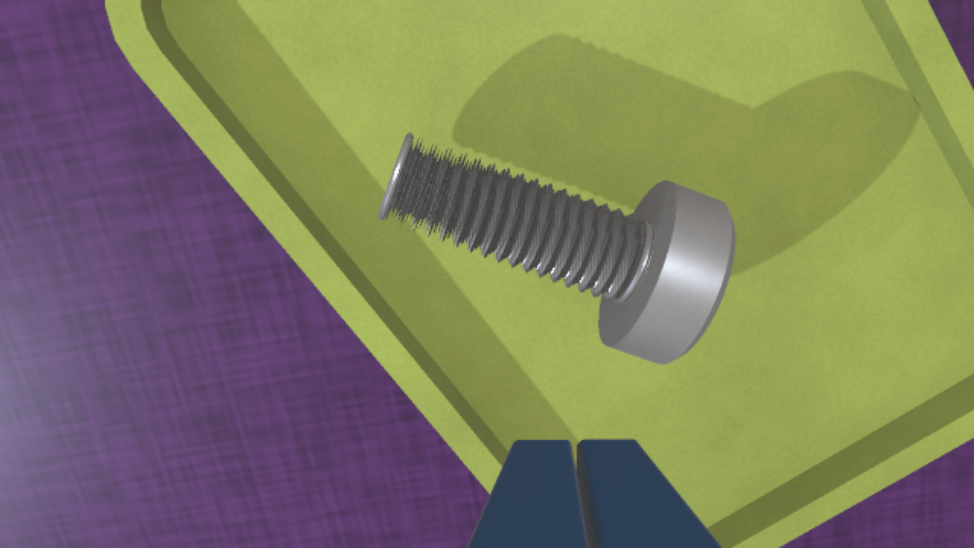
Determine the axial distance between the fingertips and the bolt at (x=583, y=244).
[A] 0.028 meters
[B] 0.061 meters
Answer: B
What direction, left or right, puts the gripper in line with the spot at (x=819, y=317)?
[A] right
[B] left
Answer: A
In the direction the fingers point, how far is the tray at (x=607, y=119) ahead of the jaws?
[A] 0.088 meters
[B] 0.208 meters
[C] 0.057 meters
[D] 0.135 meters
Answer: A
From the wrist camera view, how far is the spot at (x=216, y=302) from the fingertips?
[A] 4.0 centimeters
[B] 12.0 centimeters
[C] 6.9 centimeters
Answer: B
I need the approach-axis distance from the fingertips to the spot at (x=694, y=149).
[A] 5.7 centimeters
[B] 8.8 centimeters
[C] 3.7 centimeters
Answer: B
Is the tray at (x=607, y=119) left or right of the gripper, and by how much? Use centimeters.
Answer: right 1.4 centimeters
